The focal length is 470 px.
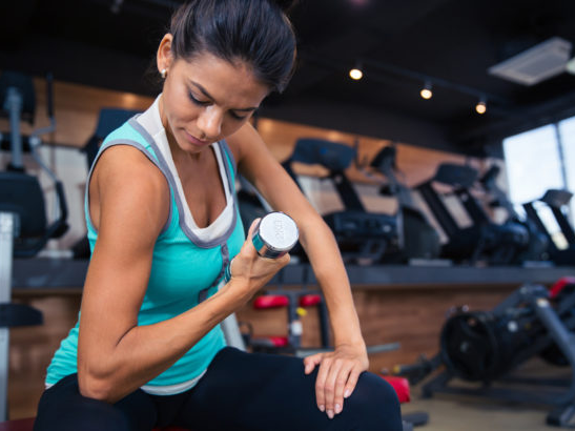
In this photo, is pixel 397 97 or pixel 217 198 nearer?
pixel 217 198

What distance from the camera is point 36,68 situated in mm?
3823

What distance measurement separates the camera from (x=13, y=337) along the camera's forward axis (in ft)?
8.47

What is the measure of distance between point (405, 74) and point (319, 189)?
1696 millimetres

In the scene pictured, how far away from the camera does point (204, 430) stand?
0.98 metres

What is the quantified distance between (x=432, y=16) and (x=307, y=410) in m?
4.47

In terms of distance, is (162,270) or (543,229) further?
(543,229)

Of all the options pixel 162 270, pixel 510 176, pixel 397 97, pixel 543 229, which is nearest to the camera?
pixel 162 270

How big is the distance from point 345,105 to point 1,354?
4.80 meters

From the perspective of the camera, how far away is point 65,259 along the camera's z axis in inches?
98.1

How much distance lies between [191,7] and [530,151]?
705cm

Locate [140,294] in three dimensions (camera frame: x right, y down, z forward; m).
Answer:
(-0.24, 0.13, 0.77)

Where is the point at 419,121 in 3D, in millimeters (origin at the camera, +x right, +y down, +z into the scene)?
(1837, -1306, 6569)

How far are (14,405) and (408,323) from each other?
10.1 ft

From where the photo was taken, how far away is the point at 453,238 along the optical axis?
4911mm

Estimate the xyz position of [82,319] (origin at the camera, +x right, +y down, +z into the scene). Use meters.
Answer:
(-0.33, 0.16, 0.74)

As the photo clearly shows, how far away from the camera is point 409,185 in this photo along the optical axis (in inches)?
247

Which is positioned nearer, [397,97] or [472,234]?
[472,234]

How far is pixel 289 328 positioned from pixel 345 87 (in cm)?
328

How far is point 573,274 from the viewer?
508 centimetres

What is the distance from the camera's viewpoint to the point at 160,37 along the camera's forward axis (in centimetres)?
108

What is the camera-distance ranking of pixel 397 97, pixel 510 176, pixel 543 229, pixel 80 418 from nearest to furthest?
pixel 80 418, pixel 543 229, pixel 397 97, pixel 510 176

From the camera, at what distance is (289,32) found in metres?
0.89
